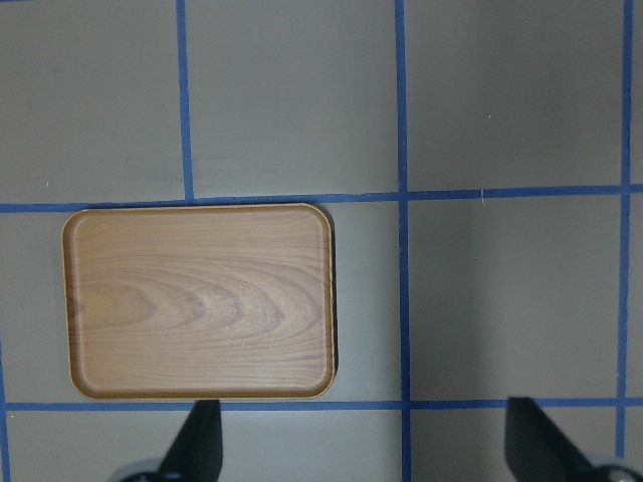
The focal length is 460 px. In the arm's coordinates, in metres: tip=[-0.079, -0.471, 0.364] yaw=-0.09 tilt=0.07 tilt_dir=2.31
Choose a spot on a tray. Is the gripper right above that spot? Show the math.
Tray: at (202, 302)
Spot straight below the gripper: (353, 275)
Error right in the image ≈ -0.175 m
Error up in the image ≈ -0.032 m
Image right, in the arm's axes = (cos(yaw), sin(yaw)) = (cos(-0.09), sin(-0.09)) = (0.996, -0.090)
Image up, in the arm's axes = (-sin(yaw), cos(yaw)) = (0.090, 0.996)
Move = error right × image right + error up × image up = -0.175 × (0.996, -0.090) + (-0.032) × (0.090, 0.996) = (-0.177, -0.016) m
New position = tip + move = (-0.079, -0.471) + (-0.177, -0.016) = (-0.256, -0.487) m
Length of the move = √((-0.177)² + (-0.016)²) = 0.178 m
Lined up (within 0.02 m)? 0.178 ≥ 0.02, so no
